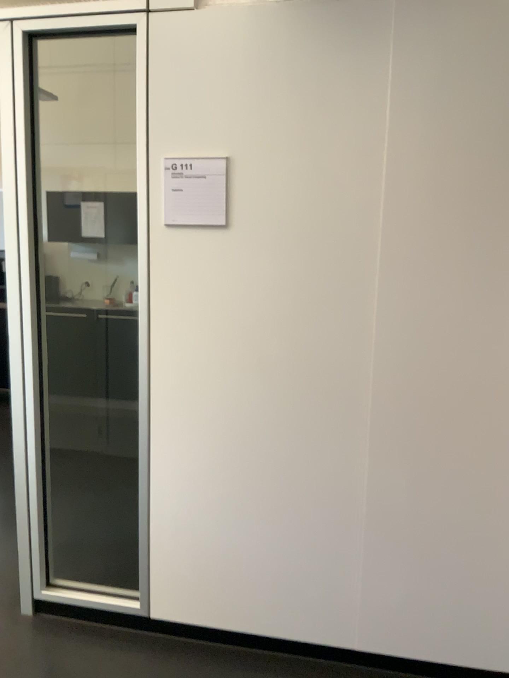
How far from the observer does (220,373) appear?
1910mm

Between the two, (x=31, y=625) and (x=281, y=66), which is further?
(x=31, y=625)

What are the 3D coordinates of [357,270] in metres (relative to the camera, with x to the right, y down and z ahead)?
(0.32, -0.21, 1.77)

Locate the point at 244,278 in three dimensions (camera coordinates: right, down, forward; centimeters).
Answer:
(-4, -19, 185)

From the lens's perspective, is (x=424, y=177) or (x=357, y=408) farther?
(x=357, y=408)

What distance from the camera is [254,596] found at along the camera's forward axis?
201 centimetres

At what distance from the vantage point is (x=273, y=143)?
1767 millimetres

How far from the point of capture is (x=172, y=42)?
69.9 inches

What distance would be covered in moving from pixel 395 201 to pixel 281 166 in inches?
14.4

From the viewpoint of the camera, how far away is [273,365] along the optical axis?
1871 millimetres

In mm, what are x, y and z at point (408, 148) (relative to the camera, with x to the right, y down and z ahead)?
(451, -558, 1689)

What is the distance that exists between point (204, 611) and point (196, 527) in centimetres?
32

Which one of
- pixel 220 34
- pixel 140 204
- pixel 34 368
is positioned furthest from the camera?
pixel 34 368

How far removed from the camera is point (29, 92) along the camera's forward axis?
1926mm

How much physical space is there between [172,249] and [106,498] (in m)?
1.91

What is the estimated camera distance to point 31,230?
79.1 inches

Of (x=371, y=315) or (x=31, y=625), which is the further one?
(x=31, y=625)

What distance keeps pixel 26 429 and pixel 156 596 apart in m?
0.77

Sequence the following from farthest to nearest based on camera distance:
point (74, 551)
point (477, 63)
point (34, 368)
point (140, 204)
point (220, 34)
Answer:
point (74, 551) > point (34, 368) > point (140, 204) > point (220, 34) > point (477, 63)

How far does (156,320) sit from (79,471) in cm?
203

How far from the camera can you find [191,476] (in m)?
1.99

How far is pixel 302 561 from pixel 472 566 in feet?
1.80

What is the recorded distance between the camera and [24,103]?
1.92 metres
